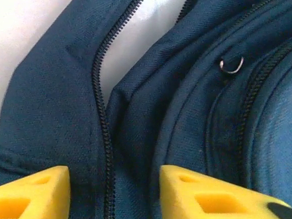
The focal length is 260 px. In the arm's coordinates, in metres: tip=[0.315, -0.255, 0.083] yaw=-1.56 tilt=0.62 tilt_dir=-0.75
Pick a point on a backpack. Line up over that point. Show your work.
Backpack: at (50, 109)
Going straight down, the gripper lands at: (112, 176)
Gap right in the image ≈ -0.018 m
Gap up in the image ≈ 0.023 m
Image right, in the arm's axes = (cos(yaw), sin(yaw)) = (cos(-1.56), sin(-1.56)) = (0.011, -1.000)
Image up, in the arm's axes = (-sin(yaw), cos(yaw)) = (1.000, 0.011)
Move = gap right × image right + gap up × image up = -0.018 × (0.011, -1.000) + 0.023 × (1.000, 0.011) = (0.023, 0.018) m
New position = tip + move = (0.315, -0.255) + (0.023, 0.018) = (0.338, -0.237) m
Length of the move = √(0.023² + 0.018²) = 0.029 m
Lined up already (within 0.02 m)? 0.029 ≥ 0.02, so no
